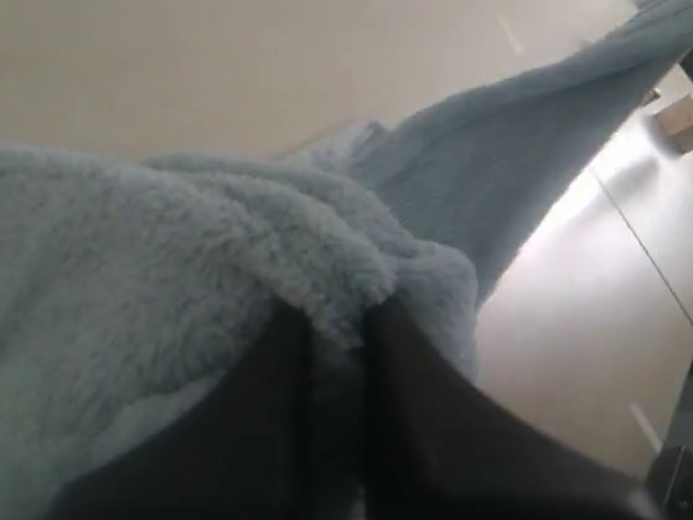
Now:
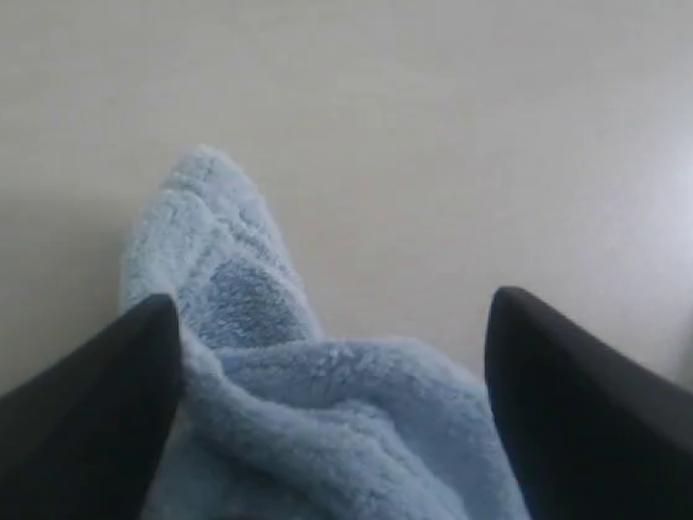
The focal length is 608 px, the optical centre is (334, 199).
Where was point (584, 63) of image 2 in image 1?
[230, 116]
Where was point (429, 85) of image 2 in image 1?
[117, 129]
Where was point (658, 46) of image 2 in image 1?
[282, 106]
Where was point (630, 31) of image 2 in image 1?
[262, 97]
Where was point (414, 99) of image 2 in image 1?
[106, 138]
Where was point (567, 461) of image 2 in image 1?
on the gripper
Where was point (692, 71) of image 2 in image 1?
[305, 121]
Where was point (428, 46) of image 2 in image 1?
[115, 104]
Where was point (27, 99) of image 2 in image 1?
out of view
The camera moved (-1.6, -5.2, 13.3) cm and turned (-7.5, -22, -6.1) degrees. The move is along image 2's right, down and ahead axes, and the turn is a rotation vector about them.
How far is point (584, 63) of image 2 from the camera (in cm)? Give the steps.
In image 1: (230, 116)
Lens distortion: small
Corrected for the turn = (230, 116) rotated by (7.5, 22, 6.1) degrees = (481, 32)
Shift in x = 481 - 584 = -103 px
Pixels from centre = 481 - 334 = 147 px
Depth = (focal length * move right - pixels from centre * move ahead) / shift = (608 * (-1.6) - 147 * 13.3) / (-103) = (-972.8 - 1955.1) / (-103) = -2927.9 / (-103) = 28.4 cm
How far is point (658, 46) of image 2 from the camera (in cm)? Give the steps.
In image 1: (282, 106)
Lens distortion: small
Corrected for the turn = (282, 106) rotated by (7.5, 22, 6.1) degrees = (539, 23)
Shift in x = 539 - 658 = -119 px
Pixels from centre = 539 - 334 = 205 px
Depth = (focal length * move right - pixels from centre * move ahead) / shift = (608 * (-1.6) - 205 * 13.3) / (-119) = (-972.8 - 2726.5) / (-119) = -3699.3 / (-119) = 31.1 cm
